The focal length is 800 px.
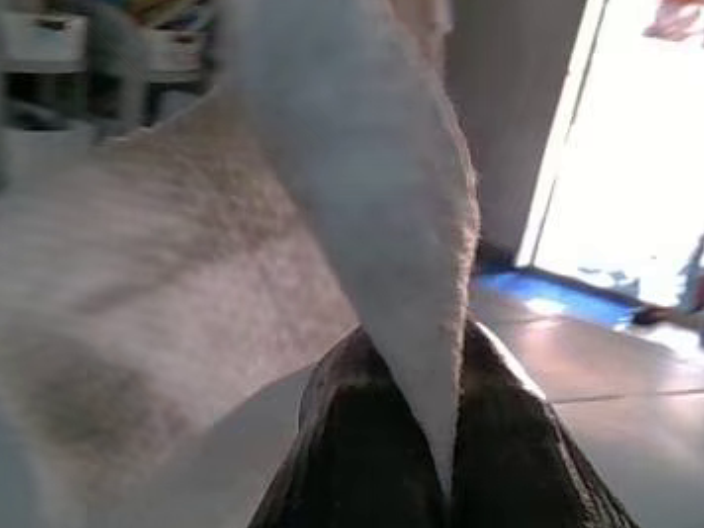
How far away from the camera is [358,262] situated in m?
0.072

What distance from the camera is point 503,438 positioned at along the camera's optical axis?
64mm

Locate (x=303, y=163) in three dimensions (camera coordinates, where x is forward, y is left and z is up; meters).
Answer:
(0.079, 0.005, 0.010)

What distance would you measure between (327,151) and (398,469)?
3.2 centimetres

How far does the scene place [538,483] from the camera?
2.42 inches

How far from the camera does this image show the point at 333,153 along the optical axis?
7.8 cm

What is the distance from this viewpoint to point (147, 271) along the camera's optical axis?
109 millimetres

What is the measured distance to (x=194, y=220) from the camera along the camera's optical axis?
11.0cm

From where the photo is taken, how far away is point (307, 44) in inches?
3.22

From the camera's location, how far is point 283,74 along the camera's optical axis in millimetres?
82

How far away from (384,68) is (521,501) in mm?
43

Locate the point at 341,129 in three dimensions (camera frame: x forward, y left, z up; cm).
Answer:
(7.8, 0.1, 1.3)

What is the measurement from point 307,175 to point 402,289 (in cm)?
1.6

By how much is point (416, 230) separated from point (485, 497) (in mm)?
24

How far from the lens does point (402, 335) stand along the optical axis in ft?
0.226

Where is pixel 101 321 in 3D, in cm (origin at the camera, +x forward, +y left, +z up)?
(10.8, 3.4, -0.8)

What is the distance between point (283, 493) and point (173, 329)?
0.055 metres
